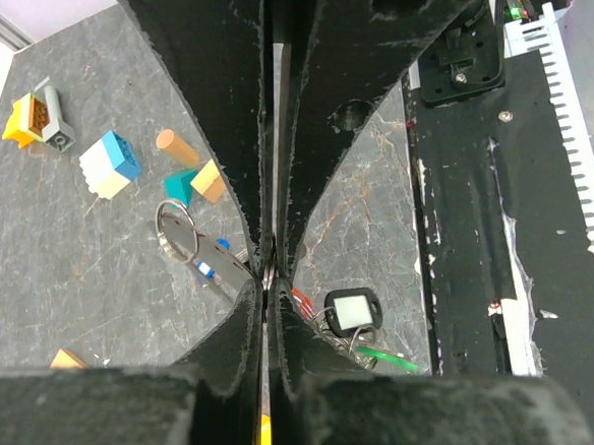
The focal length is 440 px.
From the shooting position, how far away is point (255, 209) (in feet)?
0.38

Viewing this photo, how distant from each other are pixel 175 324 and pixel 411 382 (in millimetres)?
436

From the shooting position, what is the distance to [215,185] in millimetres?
463

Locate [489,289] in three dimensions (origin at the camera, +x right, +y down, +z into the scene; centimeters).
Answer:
(14.5, 5.1, 34.0)

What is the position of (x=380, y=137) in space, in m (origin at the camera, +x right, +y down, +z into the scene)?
(0.080, -0.081, 0.428)

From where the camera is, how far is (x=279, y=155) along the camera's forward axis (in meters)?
0.11

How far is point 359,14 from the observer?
0.06 metres

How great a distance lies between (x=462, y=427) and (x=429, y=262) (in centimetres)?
34.8

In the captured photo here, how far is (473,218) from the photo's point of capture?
36.5cm

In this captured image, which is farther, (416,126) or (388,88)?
(416,126)

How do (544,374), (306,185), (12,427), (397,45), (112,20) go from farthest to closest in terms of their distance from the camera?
(112,20), (544,374), (306,185), (397,45), (12,427)

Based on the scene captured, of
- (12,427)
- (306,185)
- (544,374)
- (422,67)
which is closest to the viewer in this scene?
(12,427)

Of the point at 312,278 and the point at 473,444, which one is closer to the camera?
the point at 473,444

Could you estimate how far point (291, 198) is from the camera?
4.46 inches

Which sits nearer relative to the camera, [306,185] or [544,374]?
[306,185]

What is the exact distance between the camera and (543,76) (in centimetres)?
38.5

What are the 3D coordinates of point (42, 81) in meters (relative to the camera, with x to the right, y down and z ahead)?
(-0.441, -0.244, 0.737)

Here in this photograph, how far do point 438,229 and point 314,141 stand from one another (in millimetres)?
299

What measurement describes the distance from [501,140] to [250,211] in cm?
32.6

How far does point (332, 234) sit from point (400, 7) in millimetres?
349

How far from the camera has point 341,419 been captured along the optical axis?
0.03 metres

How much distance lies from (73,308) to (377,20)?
53.3 cm

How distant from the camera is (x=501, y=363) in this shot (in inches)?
12.54
